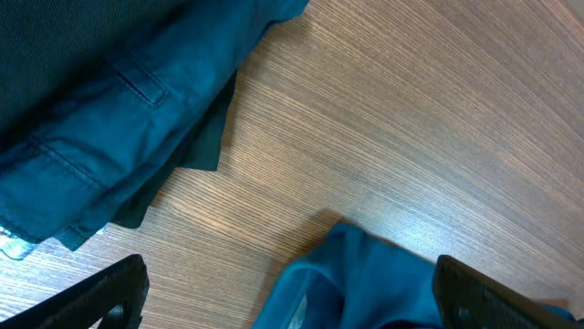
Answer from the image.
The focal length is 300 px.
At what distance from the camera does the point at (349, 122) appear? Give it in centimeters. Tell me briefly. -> The range from the camera to the point at (349, 122) is 28.1 centimeters.
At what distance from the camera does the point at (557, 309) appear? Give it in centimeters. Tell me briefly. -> The range from the camera to the point at (557, 309) is 40.5 centimeters.
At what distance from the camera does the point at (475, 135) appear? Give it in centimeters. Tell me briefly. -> The range from the camera to the point at (475, 135) is 32.1 centimeters.
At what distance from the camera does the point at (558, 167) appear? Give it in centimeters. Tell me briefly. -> The range from the camera to the point at (558, 167) is 36.2 centimeters.
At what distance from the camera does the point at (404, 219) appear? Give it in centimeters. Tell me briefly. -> The range from the camera to the point at (404, 219) is 31.7 centimeters.
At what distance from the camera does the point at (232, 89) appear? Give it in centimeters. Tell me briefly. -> The range from the camera to the point at (232, 89) is 22.9 centimeters.
